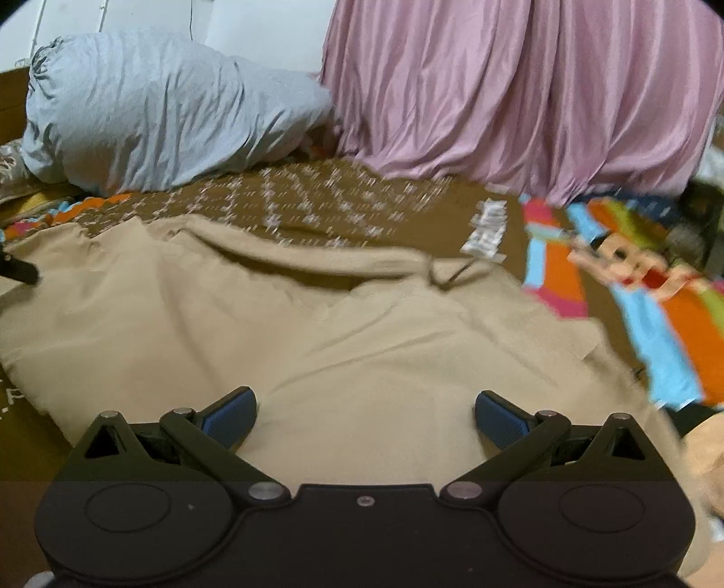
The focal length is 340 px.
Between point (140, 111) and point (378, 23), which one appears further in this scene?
point (378, 23)

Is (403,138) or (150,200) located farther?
(403,138)

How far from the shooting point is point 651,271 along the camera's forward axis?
1.431 ft

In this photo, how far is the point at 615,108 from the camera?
2.628ft

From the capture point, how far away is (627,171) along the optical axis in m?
0.92

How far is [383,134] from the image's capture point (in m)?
1.10

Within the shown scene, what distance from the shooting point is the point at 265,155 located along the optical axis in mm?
837

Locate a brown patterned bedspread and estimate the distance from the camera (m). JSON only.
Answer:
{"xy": [326, 204], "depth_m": 0.605}

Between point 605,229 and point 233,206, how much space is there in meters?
0.86

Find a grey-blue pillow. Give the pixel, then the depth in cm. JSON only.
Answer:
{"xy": [150, 118], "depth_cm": 56.4}

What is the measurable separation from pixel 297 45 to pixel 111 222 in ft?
4.14

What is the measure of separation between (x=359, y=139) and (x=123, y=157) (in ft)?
2.93

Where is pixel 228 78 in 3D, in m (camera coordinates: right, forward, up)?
(-0.385, 0.723, 0.651)

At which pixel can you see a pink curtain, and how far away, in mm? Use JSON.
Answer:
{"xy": [534, 91], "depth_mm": 879}

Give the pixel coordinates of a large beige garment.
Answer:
(344, 344)

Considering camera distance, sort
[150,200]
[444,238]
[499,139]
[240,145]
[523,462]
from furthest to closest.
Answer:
[499,139] → [240,145] → [150,200] → [444,238] → [523,462]

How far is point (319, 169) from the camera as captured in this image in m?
0.87

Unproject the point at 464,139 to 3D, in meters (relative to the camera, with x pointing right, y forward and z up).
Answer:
(0.315, 0.954, 0.549)

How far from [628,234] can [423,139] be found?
65.5cm

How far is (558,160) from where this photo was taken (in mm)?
999

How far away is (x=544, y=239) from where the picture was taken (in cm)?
57.4
